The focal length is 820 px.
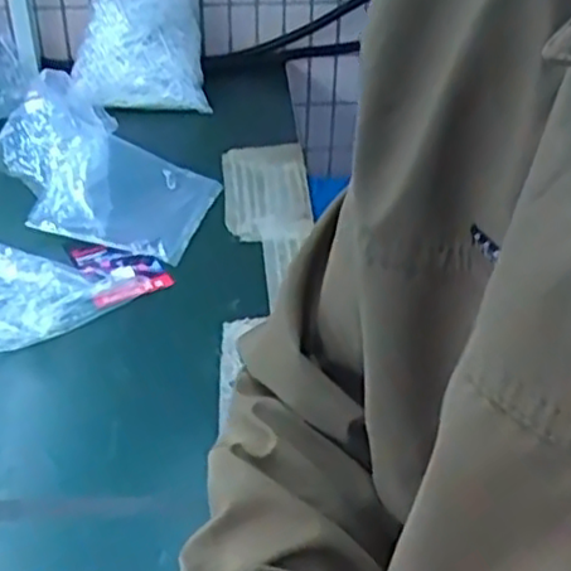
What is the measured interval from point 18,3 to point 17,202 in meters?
0.365

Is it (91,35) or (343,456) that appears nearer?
(343,456)

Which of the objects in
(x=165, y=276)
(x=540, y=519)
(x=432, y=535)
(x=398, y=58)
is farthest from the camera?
(x=165, y=276)

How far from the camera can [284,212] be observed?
1.100m

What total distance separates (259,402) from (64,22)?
1050 mm

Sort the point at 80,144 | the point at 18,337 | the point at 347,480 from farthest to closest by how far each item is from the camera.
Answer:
the point at 80,144 → the point at 18,337 → the point at 347,480

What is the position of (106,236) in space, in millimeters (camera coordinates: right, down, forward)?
(-232, -64, 1053)

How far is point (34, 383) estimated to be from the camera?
0.889 m

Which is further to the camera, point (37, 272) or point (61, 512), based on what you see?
point (37, 272)

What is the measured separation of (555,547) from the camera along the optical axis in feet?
0.737

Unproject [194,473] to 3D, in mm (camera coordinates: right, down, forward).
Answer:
(-92, 190, 826)

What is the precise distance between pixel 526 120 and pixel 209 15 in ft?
3.705

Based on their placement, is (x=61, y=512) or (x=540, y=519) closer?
(x=540, y=519)

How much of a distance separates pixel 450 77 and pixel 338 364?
15.8cm

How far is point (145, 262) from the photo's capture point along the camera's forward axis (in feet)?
3.378

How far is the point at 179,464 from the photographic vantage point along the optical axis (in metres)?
0.827

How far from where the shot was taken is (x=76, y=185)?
1.086 metres

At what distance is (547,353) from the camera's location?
21.1 cm

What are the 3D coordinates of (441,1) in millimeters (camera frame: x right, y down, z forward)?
(53, -97, 286)

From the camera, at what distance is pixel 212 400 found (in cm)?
88.5

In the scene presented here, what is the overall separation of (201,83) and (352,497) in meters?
1.038

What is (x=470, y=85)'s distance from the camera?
0.270 metres

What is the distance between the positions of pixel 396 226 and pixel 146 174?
0.873 m
